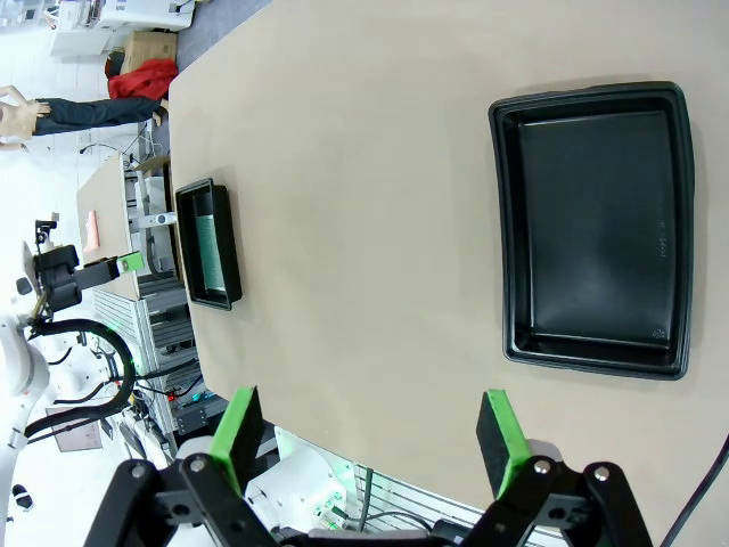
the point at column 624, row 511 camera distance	71 millimetres
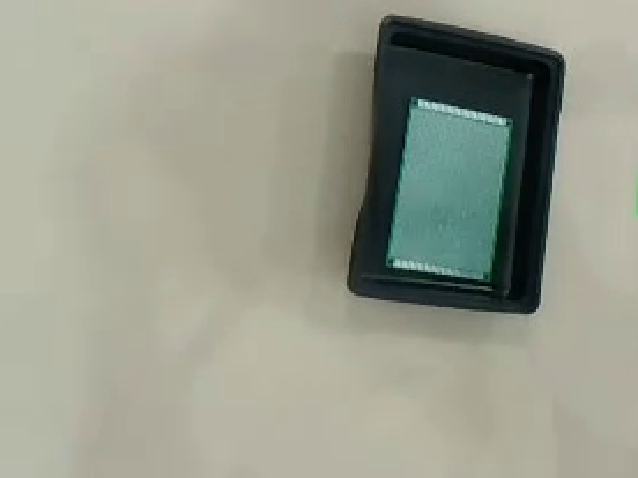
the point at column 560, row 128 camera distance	605 millimetres
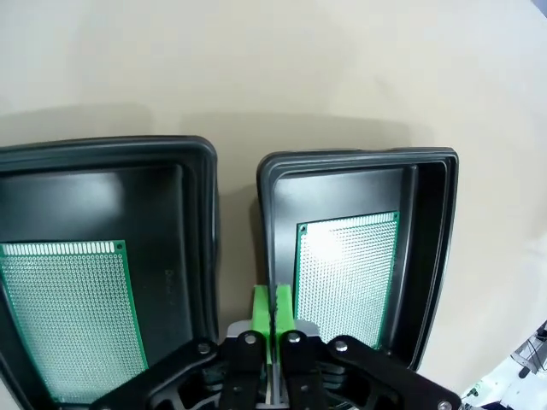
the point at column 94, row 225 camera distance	132 millimetres
